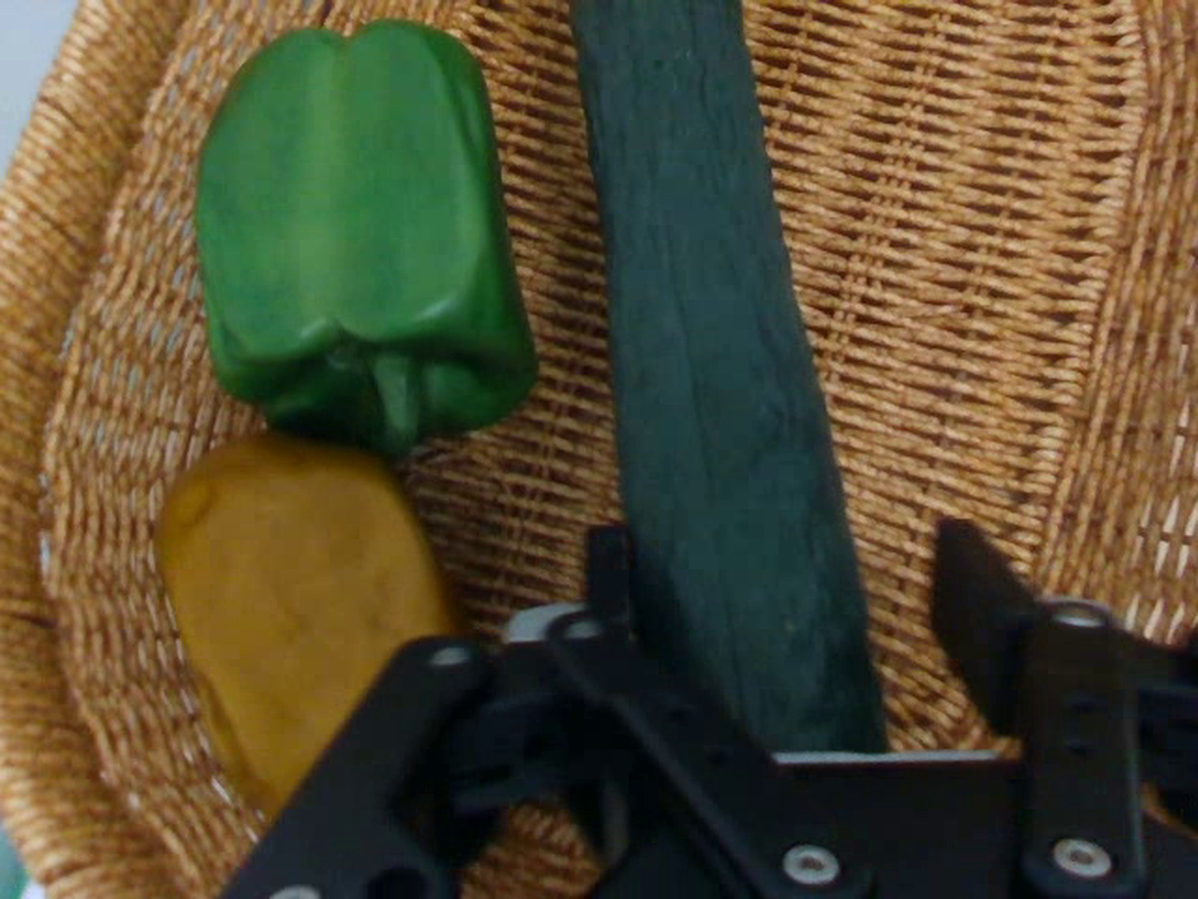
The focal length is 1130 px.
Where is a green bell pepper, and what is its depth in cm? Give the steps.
Pixel: (354, 223)
Opposite edges: (199, 272), (503, 216)
Apparent span = √((503 - 199)² + (272 - 216)²) = 309 px
Physical span ≈ 6.0 cm
Distance from the camera = focal length × physical span / apparent span = 1130 × 6.0 / 309 = 21.9 cm
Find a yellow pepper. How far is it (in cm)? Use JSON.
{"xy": [291, 592], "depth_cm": 21.6}
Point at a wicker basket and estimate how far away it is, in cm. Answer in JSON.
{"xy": [974, 242], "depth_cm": 26.6}
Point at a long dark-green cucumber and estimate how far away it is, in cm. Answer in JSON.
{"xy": [723, 411], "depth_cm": 17.8}
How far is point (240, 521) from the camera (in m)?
0.221
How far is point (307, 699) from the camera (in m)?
0.210
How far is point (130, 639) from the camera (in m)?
0.240
